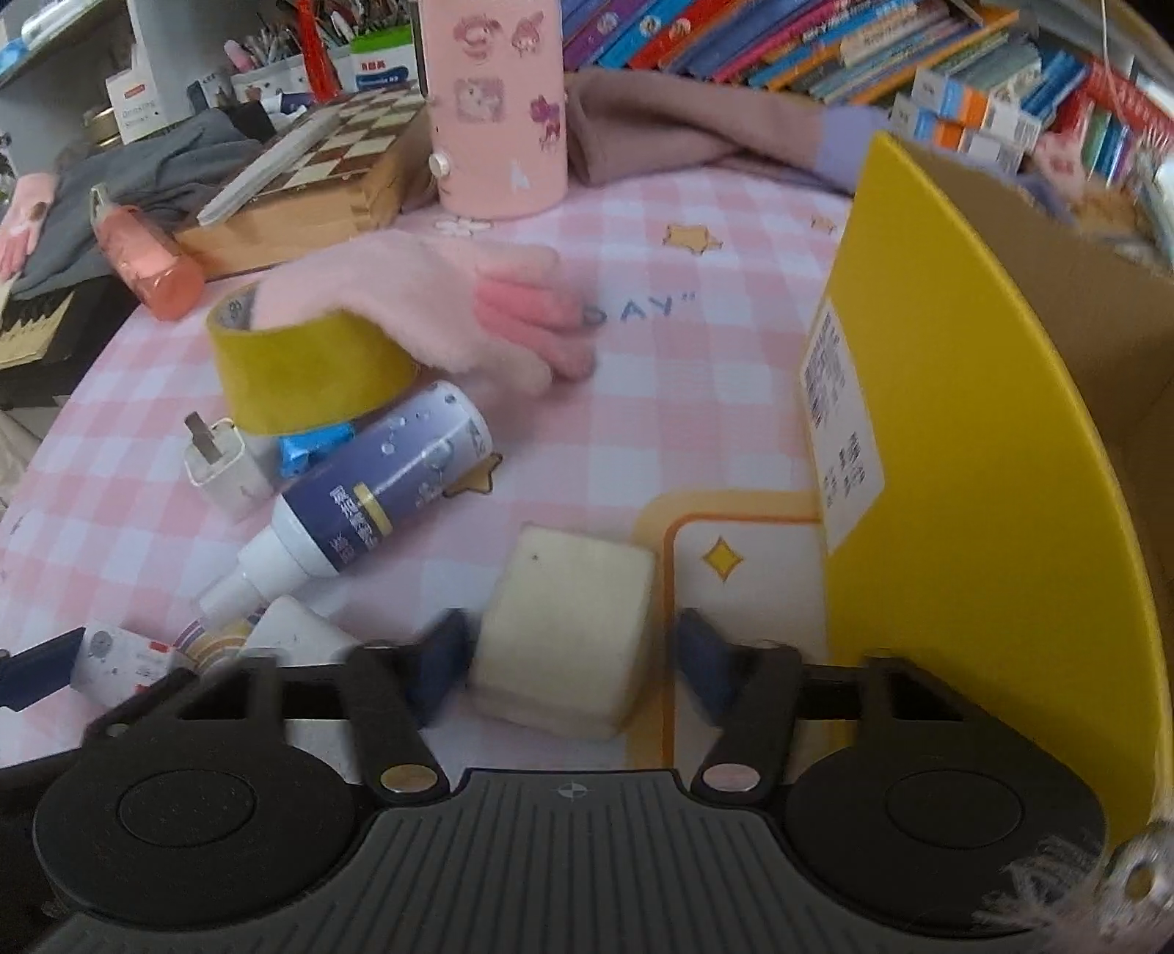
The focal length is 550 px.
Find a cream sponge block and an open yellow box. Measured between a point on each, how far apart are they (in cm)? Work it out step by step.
Cream sponge block: at (566, 632), depth: about 13.8 cm
Open yellow box: at (954, 456), depth: about 10.0 cm
Difference across the image: about 9.7 cm
Depth difference = 13.8 - 10.0 = 3.8 cm
Total distance = sqrt(difference across the image^2 + depth difference^2) = sqrt(9.7^2 + 3.8^2) = 10.4 cm
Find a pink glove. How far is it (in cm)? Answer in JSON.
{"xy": [470, 301], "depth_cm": 19.6}
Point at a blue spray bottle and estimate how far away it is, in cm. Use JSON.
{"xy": [367, 492], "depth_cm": 16.4}
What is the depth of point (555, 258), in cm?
22.2
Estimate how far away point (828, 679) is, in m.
0.082
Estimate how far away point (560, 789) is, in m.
0.055
